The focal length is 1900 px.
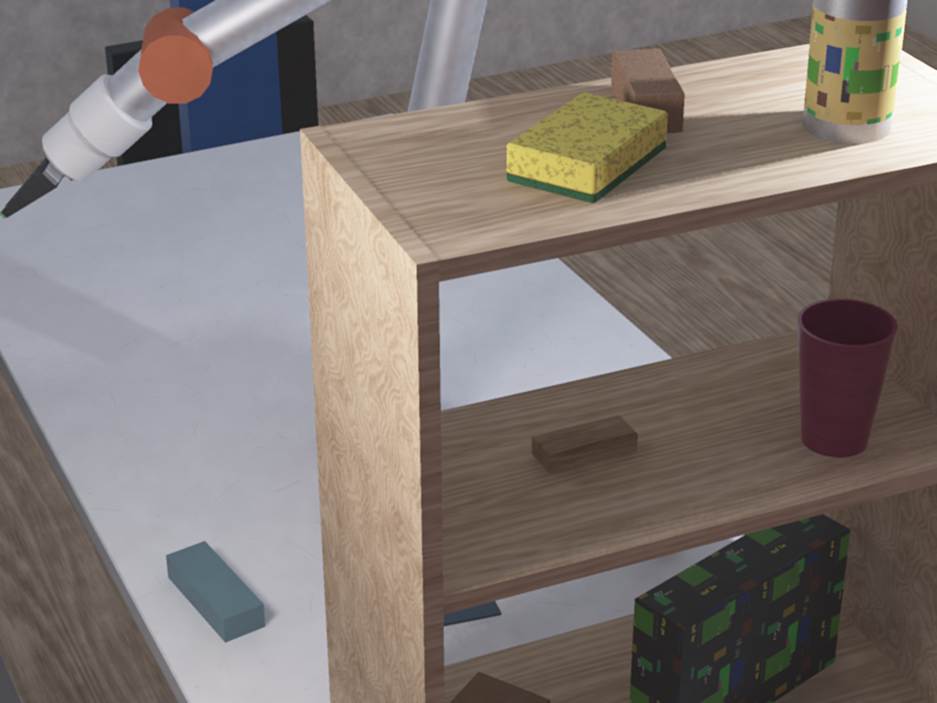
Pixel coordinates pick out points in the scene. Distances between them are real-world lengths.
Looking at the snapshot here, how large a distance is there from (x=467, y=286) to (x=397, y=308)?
1134mm

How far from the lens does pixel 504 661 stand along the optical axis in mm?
1776

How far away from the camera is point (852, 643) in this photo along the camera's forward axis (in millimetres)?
1797

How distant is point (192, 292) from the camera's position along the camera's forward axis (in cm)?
243.6

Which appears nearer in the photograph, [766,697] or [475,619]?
[766,697]

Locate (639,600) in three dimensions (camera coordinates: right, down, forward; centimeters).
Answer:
(14.4, 21.0, 160.7)

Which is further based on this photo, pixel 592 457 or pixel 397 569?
pixel 592 457

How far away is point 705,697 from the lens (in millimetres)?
1640

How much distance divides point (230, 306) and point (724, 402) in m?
0.932

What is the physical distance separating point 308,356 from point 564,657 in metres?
0.651

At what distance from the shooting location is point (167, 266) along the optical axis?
8.193ft

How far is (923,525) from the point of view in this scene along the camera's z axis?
1672 millimetres

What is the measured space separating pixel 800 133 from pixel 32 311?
1.250 m

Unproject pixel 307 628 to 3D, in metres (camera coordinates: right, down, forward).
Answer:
(-0.156, 0.269, 1.845)

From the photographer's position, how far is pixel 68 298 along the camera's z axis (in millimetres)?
2422

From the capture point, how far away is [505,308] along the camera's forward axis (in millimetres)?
2395

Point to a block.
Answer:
(215, 591)

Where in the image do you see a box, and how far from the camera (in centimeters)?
(648, 83), 144.2 centimeters

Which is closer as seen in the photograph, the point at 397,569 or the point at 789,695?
the point at 397,569
